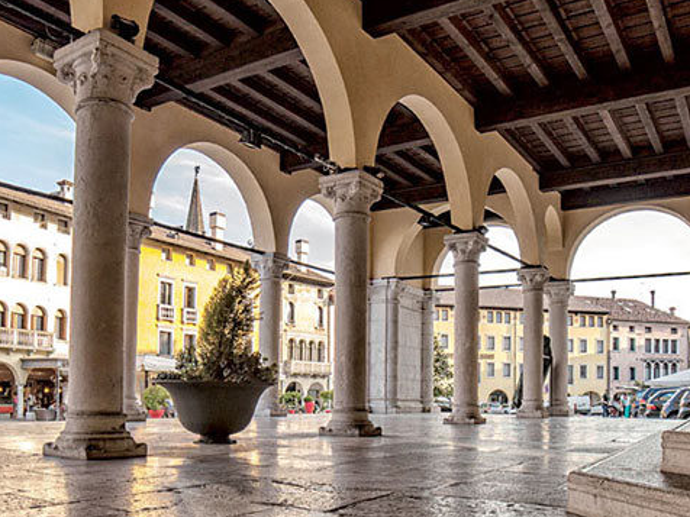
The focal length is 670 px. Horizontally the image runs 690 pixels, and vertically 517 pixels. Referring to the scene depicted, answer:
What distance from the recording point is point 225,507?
3.23m

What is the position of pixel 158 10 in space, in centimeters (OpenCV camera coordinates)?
(-249, -326, 950)

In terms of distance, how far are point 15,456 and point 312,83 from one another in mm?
8335

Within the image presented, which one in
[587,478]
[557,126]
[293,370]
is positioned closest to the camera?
[587,478]

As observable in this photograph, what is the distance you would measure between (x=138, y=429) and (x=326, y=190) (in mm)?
4751

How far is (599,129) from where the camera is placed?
539 inches

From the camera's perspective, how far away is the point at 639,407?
23.1 meters

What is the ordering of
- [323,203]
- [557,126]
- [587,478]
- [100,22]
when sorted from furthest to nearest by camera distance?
[323,203]
[557,126]
[100,22]
[587,478]

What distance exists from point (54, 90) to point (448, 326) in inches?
1999

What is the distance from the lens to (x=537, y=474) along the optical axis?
468cm

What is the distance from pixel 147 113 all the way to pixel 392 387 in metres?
9.00

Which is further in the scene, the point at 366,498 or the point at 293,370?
the point at 293,370

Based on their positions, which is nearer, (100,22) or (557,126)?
(100,22)

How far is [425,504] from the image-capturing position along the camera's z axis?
333cm

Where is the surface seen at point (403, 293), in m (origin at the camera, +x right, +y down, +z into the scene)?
(1.63, 1.03, 18.29)

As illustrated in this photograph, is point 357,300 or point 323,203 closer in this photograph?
point 357,300

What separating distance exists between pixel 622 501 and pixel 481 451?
3.84 m

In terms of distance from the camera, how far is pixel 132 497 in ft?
11.6

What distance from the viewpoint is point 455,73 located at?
11113mm

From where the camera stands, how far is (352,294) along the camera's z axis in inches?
352

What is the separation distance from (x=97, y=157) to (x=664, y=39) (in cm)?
790

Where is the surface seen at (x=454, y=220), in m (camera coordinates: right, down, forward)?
(1.97, -0.62, 12.07)

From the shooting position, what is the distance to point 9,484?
3925 millimetres
